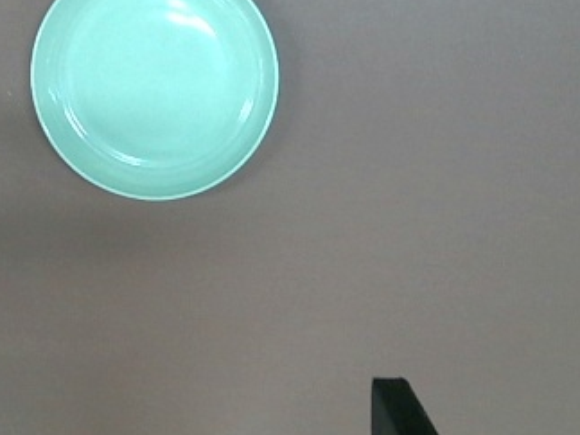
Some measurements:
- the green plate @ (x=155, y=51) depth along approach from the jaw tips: 421 mm
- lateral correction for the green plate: left
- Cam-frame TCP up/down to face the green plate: up
